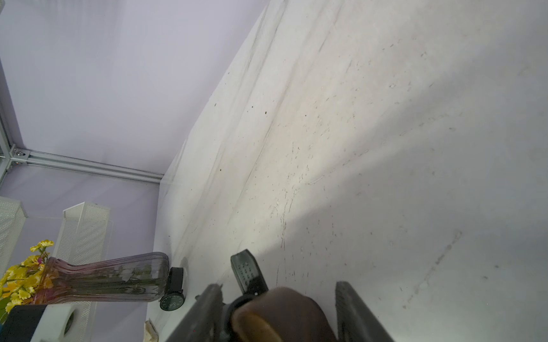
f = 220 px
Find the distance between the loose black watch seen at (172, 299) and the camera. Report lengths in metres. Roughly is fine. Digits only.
0.40

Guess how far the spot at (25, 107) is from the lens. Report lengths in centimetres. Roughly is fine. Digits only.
51

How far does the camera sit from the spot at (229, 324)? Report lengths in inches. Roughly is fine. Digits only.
4

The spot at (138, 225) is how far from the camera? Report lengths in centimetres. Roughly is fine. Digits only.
73

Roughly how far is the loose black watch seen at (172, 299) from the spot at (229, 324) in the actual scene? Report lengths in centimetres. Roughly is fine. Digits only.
38

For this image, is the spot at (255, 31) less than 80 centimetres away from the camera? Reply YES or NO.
YES.

